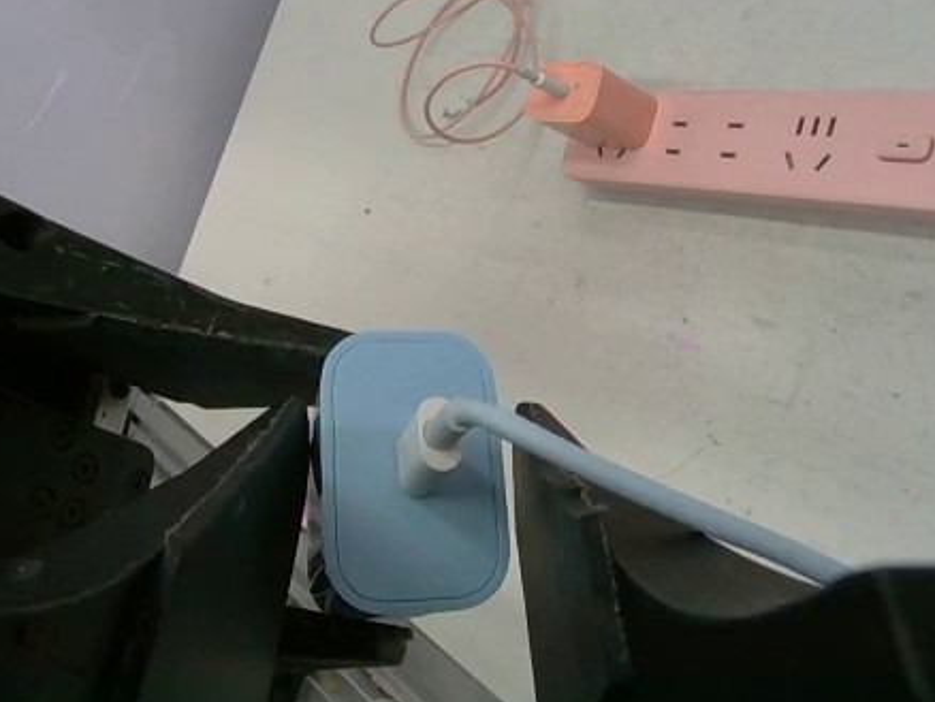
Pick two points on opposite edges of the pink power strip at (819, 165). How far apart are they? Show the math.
Actual size ~ 4.7 cm
Edge pixels: (819, 92), (819, 208)
Size in pixels = 208 - 92 = 116 px
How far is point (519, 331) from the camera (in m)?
0.451
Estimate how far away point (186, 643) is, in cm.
8.0
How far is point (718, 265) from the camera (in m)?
0.376
